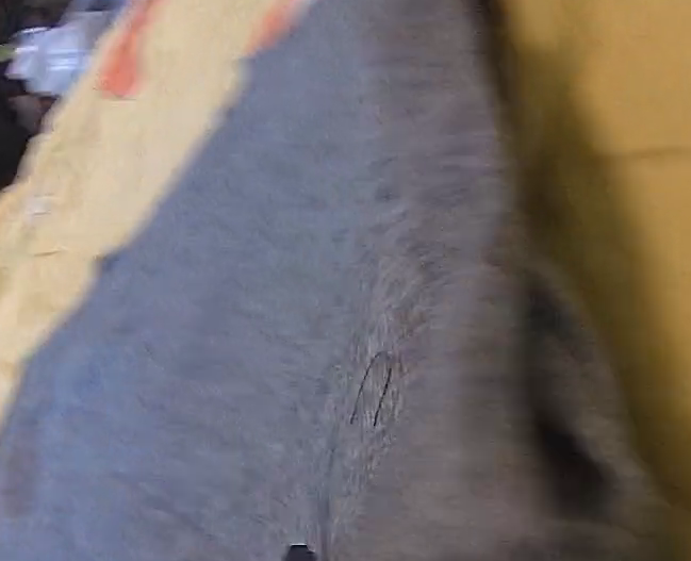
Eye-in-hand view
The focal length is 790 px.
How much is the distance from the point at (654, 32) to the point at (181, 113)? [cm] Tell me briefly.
I get 34.9 cm.
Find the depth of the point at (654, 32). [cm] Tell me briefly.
Roughly 17.3 cm.
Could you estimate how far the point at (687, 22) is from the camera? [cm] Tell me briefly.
I'd estimate 16.5 cm.
